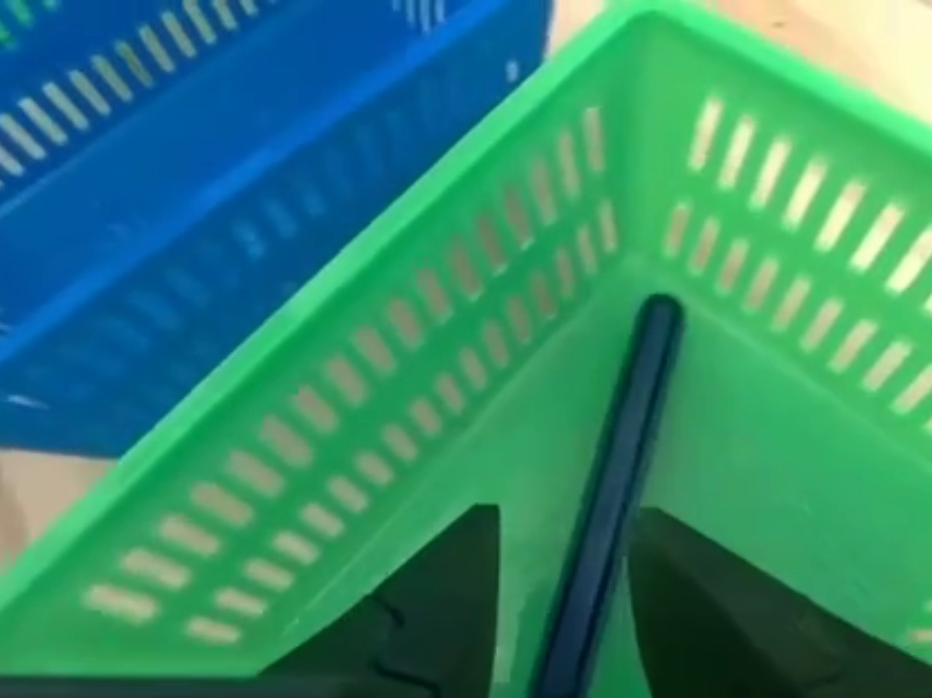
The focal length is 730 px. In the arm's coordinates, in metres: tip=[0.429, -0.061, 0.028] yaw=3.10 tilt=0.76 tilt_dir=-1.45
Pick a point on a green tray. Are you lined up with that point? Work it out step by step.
Green tray: at (852, 292)
Spot straight below the gripper: (589, 566)
Offset right in the picture: about 0.051 m
Offset up in the picture: about 0.046 m
Picture right, in the arm's axes = (cos(yaw), sin(yaw)) = (cos(3.10), sin(3.10)) = (-0.999, 0.042)
Picture up, in the arm's axes = (-sin(yaw), cos(yaw)) = (-0.042, -0.999)
Move = offset right * picture right + offset up * picture up = 0.051 * (-0.999, 0.042) + 0.046 * (-0.042, -0.999) = (-0.053, -0.044) m
Target = tip + move = (0.429, -0.061) + (-0.053, -0.044) = (0.376, -0.105) m
Length of the move = sqrt((-0.053)^2 + (-0.044)^2) = 0.069 m
Lined up (within 0.02 m)? 0.069 >= 0.02, so no
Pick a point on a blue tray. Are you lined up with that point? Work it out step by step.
Blue tray: at (133, 203)
Spot straight below the gripper: (589, 566)
Offset right in the picture: about -0.115 m
Offset up in the picture: about 0.098 m
Picture right, in the arm's axes = (cos(yaw), sin(yaw)) = (cos(3.10), sin(3.10)) = (-0.999, 0.042)
Picture up, in the arm's axes = (-sin(yaw), cos(yaw)) = (-0.042, -0.999)
Move = offset right * picture right + offset up * picture up = -0.115 * (-0.999, 0.042) + 0.098 * (-0.042, -0.999) = (0.111, -0.103) m
Target = tip + move = (0.429, -0.061) + (0.111, -0.103) = (0.540, -0.164) m
Length of the move = sqrt(0.111^2 + (-0.103)^2) = 0.151 m
Lined up (within 0.02 m)? 0.151 >= 0.02, so no
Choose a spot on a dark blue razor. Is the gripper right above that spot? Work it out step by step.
Dark blue razor: at (598, 485)
Spot straight below the gripper: (589, 566)
Offset right in the picture: about 0.002 m
Offset up in the picture: about 0.015 m
Picture right, in the arm's axes = (cos(yaw), sin(yaw)) = (cos(3.10), sin(3.10)) = (-0.999, 0.042)
Picture up, in the arm's axes = (-sin(yaw), cos(yaw)) = (-0.042, -0.999)
Move = offset right * picture right + offset up * picture up = 0.002 * (-0.999, 0.042) + 0.015 * (-0.042, -0.999) = (-0.003, -0.015) m
Target = tip + move = (0.429, -0.061) + (-0.003, -0.015) = (0.426, -0.076) m
Length of the move = sqrt((-0.003)^2 + (-0.015)^2) = 0.015 m
Lined up (within 0.02 m)? 0.015 < 0.02, so yes
